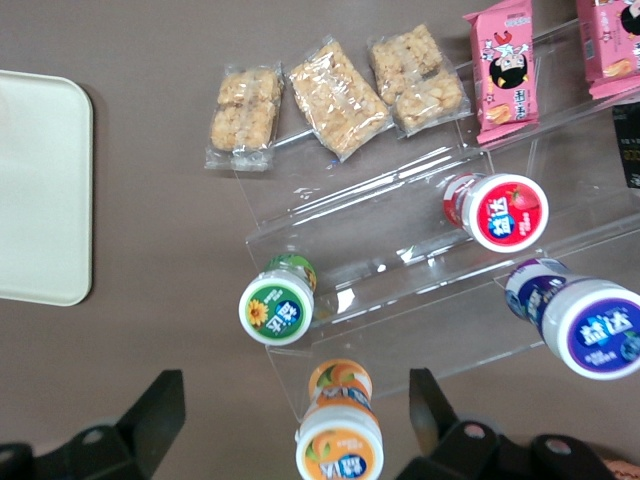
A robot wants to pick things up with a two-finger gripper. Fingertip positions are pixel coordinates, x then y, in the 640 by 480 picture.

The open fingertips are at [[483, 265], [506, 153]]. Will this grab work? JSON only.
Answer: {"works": true}

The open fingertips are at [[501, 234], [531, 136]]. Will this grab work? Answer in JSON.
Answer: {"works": false, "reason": "finger_hits_object"}

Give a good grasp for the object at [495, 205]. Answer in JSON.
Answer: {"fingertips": [[476, 257], [508, 161]]}

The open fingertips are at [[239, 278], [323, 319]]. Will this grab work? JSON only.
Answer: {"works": true}

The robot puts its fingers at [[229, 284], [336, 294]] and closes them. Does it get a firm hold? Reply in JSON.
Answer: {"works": true}

